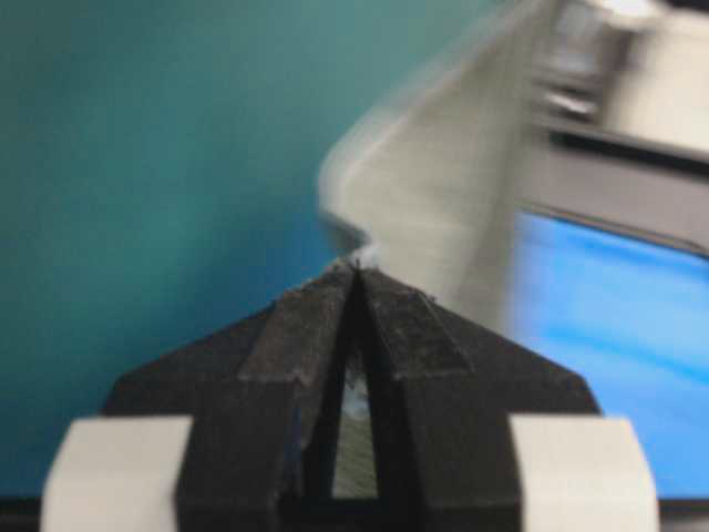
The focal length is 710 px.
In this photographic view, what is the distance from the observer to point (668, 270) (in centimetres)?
67.9

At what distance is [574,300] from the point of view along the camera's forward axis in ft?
2.184

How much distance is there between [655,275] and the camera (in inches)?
26.66

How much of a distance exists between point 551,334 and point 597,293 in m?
0.071

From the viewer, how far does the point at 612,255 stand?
2.313 feet

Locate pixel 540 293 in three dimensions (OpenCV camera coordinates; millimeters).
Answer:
(190, 30, 676)

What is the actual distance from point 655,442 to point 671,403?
0.149ft

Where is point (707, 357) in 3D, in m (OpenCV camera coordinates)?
(0.312, 0.082, 0.598)

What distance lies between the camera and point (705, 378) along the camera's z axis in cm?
58.3

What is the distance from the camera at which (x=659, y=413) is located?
565 millimetres

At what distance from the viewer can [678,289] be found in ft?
2.167

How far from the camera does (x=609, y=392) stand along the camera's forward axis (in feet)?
1.924

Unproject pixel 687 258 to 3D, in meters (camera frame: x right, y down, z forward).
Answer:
(0.340, -0.003, 0.691)

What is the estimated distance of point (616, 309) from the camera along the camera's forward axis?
2.137ft
